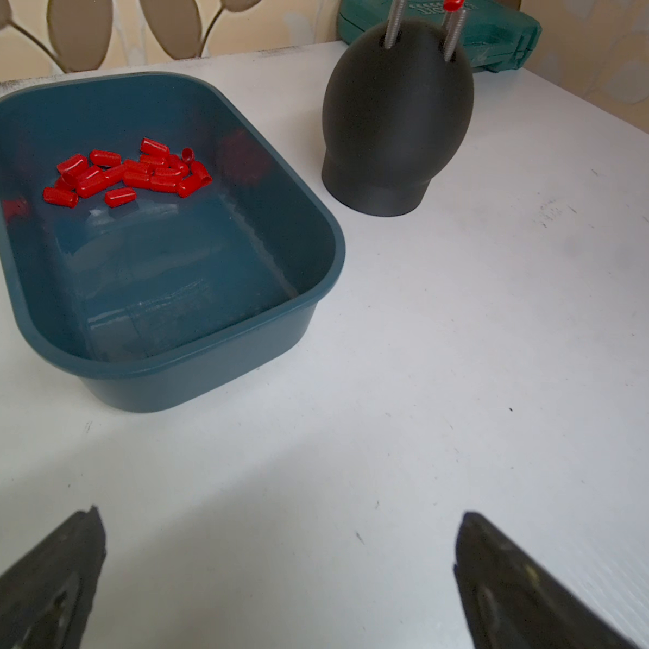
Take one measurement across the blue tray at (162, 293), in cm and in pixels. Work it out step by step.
Actual size ≈ 16.5 cm
Edges: (3, 269), (318, 199)
Size in the image = sqrt((318 - 3)^2 + (269 - 199)^2) = 323 px
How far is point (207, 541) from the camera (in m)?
0.171
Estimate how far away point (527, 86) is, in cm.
53.6
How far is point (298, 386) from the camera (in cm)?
22.1
